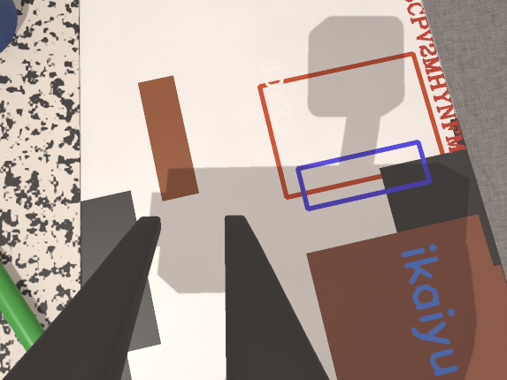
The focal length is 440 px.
How much higher or lower than the tool line is the spot at pixel [42, 255], as seen by the wrist camera? No need to be exact. Tell me briefly.
Answer: Moving 44 mm down aligns it.
If the gripper moves 33 mm in the direction it points, is it still short of the spot at pixel [42, 255], or not?
Answer: Yes
Looking down from my wrist, is the spot at pixel [42, 255] off to my left?
Answer: Yes
